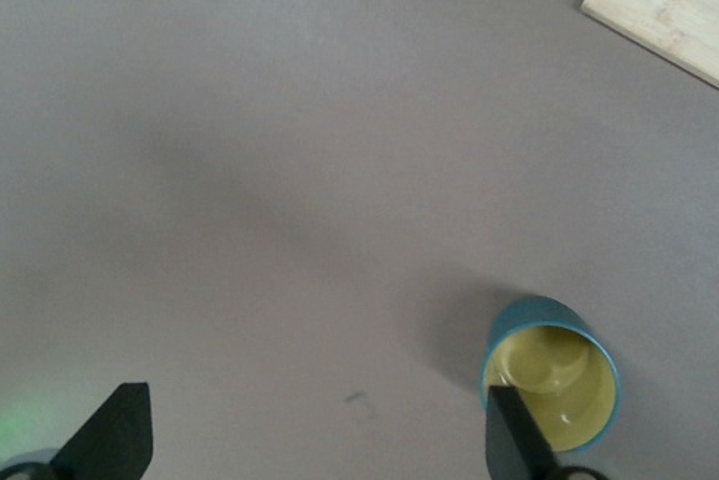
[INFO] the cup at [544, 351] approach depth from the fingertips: 10.2in
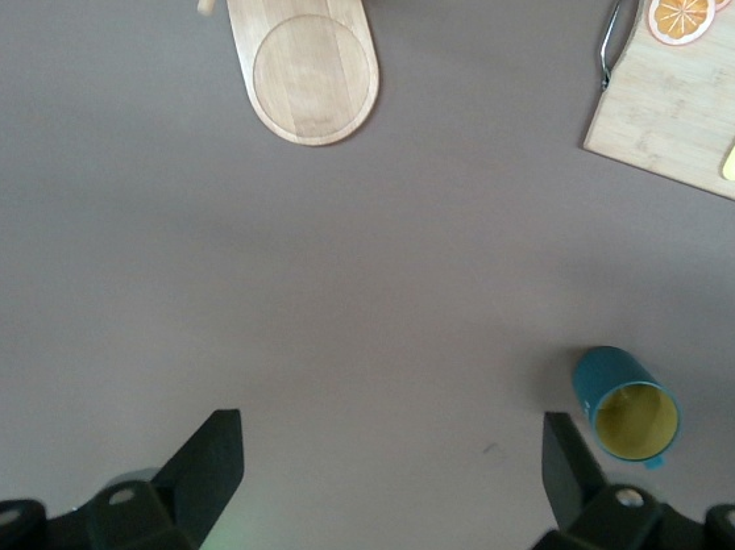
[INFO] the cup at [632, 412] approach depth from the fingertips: 13.9in
